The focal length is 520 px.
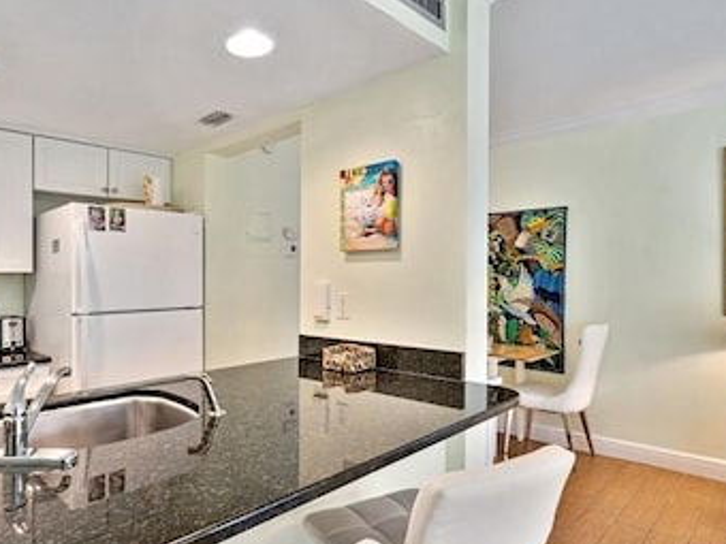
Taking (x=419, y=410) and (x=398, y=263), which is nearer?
(x=419, y=410)

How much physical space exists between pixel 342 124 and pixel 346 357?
1.01 metres

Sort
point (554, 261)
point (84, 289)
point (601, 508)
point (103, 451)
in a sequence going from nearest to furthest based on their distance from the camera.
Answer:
point (103, 451) < point (84, 289) < point (601, 508) < point (554, 261)

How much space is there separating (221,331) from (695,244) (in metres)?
2.94

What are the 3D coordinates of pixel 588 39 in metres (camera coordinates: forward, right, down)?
(2.64, 1.01, -1.08)

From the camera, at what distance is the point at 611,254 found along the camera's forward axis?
3.78 metres

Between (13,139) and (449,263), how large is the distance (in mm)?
2431

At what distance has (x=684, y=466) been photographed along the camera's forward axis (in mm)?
3542

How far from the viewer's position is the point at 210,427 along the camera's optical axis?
1191 millimetres

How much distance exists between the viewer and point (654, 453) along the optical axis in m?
3.64

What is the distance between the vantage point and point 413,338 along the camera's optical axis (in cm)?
204

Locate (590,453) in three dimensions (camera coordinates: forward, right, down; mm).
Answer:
(3819, 1493, 1244)

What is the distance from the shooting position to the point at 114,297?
102 inches

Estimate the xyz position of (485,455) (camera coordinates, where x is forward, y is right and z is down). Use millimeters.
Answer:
(2085, 445, 709)

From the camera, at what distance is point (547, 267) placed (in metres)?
3.99

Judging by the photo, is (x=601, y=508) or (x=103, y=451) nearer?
(x=103, y=451)

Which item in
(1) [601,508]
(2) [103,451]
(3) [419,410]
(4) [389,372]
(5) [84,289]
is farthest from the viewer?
(1) [601,508]

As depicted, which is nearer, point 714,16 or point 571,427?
point 714,16

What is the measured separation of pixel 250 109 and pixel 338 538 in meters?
1.97

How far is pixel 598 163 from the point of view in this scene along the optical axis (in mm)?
3837

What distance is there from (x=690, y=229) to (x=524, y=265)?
3.27 feet

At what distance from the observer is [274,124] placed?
8.54ft

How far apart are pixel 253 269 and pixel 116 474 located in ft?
8.20
